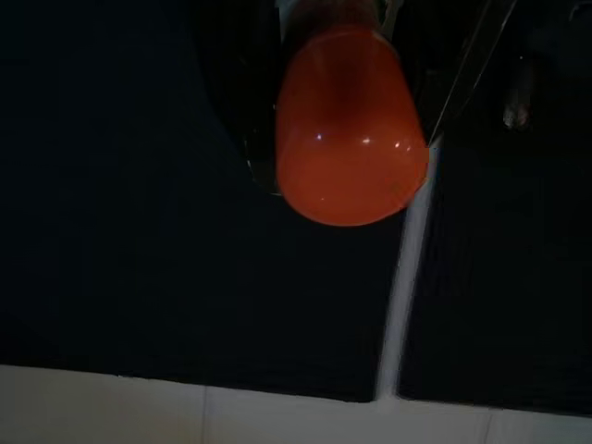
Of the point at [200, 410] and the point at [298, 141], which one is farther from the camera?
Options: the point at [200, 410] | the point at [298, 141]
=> the point at [200, 410]
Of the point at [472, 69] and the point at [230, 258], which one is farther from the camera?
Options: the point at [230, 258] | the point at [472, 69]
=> the point at [230, 258]
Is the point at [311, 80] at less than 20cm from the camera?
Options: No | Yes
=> Yes
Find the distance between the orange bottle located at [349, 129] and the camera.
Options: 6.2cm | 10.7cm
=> 6.2cm
